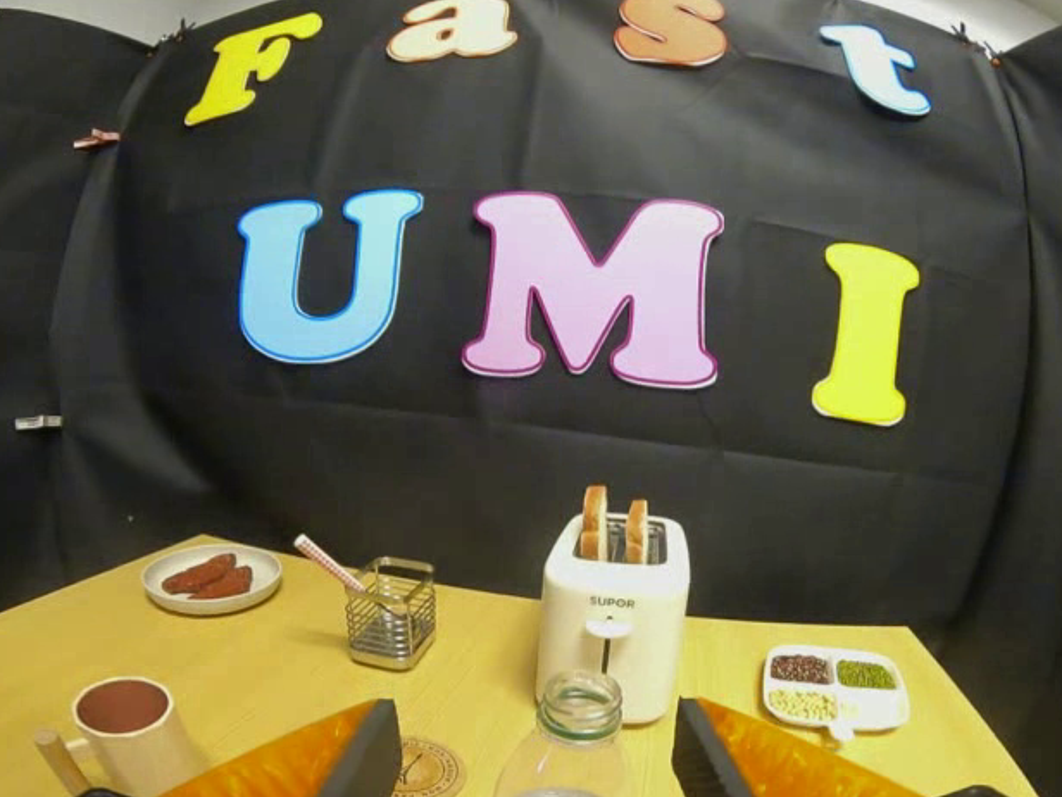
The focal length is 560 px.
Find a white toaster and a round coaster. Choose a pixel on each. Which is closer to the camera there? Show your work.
White toaster: at (611, 602), depth ~ 43.4 cm
Round coaster: at (428, 780), depth ~ 36.5 cm
Comparison: 36.5 < 43.4
Closer: round coaster
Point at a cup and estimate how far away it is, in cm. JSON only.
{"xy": [166, 758], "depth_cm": 26.8}
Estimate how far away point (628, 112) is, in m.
0.674
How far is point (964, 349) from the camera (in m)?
0.674
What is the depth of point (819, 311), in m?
0.700
